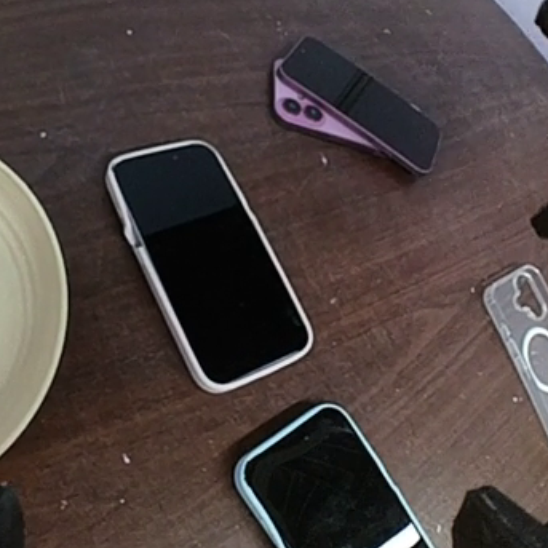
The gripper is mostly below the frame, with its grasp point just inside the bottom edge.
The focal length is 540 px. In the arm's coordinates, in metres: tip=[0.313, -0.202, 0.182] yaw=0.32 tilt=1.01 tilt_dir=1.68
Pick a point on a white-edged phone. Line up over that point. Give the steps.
White-edged phone: pixel (240, 326)
Spot straight below the gripper: (123, 531)
Offset right in the image ≈ 0.053 m
Offset up in the image ≈ 0.113 m
Image right, in the arm's axes = (cos(yaw), sin(yaw)) = (cos(0.32), sin(0.32)) = (0.949, 0.315)
Image up, in the arm's axes = (-sin(yaw), cos(yaw)) = (-0.315, 0.949)
Move = offset right * image right + offset up * image up = 0.053 * (0.949, 0.315) + 0.113 * (-0.315, 0.949) = (0.015, 0.124) m
New position = tip + move = (0.313, -0.202) + (0.015, 0.124) = (0.328, -0.078) m
Length of the move = sqrt(0.015^2 + 0.124^2) = 0.125 m
Lined up before moving (within 0.02 m)? 0.125 >= 0.02, so no
